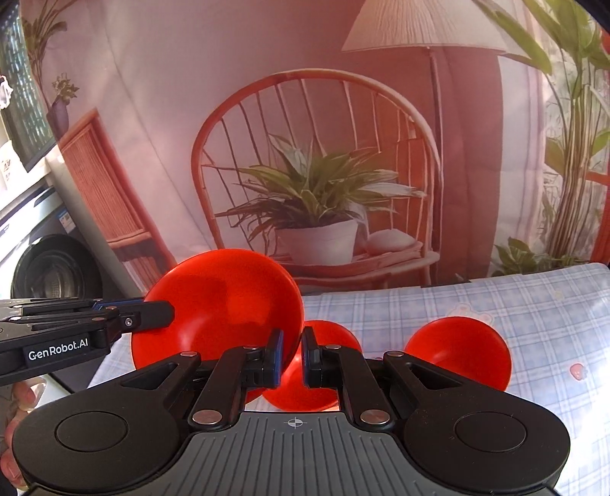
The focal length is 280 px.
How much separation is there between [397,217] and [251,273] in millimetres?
343

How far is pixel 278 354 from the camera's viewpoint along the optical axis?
0.10 metres

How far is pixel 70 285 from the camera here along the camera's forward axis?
3.489ft

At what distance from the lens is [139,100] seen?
366mm

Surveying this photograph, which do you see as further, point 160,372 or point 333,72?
point 333,72

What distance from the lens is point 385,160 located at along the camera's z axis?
0.38 metres

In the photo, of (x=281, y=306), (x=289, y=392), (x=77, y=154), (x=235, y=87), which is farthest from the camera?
(x=77, y=154)

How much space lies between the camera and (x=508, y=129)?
0.981ft

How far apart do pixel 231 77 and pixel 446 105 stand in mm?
303

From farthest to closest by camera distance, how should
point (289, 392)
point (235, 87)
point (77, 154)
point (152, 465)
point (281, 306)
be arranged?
point (77, 154) > point (235, 87) > point (289, 392) > point (281, 306) > point (152, 465)

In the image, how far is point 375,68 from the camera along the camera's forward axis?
29.5 cm

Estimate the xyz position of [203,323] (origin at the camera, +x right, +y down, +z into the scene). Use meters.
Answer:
(-0.062, 0.040, 0.189)

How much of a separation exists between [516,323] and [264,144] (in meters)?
0.43

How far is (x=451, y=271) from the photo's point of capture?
0.50 meters

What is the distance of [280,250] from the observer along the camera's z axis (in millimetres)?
528

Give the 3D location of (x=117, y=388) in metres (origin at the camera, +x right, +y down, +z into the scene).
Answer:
(-0.047, 0.032, 0.061)

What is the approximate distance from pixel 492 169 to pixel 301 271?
391mm

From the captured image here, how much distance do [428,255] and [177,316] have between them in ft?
1.48

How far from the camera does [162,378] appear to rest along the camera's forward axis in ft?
0.25

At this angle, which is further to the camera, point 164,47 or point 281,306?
point 164,47

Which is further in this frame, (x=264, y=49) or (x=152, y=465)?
(x=264, y=49)

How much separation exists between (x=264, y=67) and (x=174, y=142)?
0.20 meters

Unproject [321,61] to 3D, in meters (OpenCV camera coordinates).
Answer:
(0.038, -0.267, 0.302)
